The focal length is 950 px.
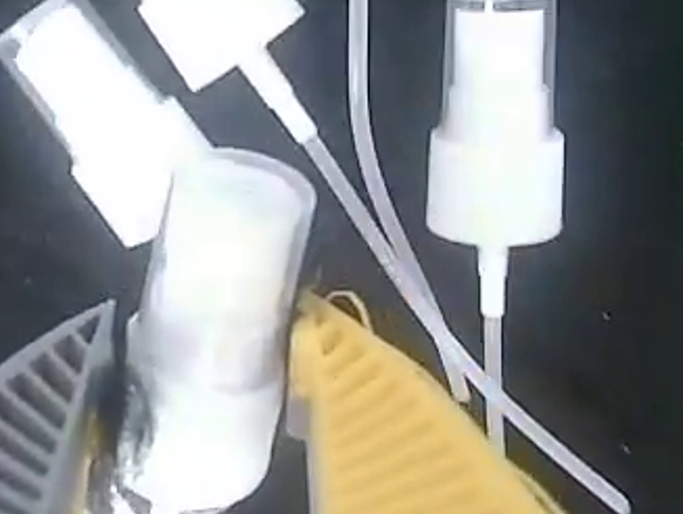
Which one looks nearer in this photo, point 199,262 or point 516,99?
point 199,262

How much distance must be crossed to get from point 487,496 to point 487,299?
0.286 ft

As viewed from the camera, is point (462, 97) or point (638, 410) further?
point (638, 410)

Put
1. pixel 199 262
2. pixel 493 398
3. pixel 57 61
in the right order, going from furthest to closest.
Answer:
1. pixel 493 398
2. pixel 57 61
3. pixel 199 262

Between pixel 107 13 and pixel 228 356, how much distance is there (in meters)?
0.08

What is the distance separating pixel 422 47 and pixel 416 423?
89mm

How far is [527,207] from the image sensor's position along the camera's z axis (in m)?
0.17

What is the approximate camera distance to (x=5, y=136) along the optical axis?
182 millimetres

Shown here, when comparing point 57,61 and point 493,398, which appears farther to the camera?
point 493,398

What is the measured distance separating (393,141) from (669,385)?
74 mm

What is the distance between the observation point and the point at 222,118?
180 mm

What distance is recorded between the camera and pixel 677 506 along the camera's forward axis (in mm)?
206

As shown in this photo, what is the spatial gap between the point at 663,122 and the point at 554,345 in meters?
0.05

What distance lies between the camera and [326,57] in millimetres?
178

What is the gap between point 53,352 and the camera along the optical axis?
113 mm

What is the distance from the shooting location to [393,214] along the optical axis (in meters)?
0.19

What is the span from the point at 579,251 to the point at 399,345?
39 mm

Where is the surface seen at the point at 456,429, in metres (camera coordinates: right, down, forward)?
(0.013, 0.019, 0.109)

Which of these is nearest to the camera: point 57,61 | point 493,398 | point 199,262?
point 199,262

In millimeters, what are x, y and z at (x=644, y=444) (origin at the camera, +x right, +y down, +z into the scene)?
(60, 37, 202)

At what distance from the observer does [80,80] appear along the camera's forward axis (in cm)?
16.5

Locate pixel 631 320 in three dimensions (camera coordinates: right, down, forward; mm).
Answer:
(56, 12, 194)

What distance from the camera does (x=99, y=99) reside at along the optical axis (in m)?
0.17
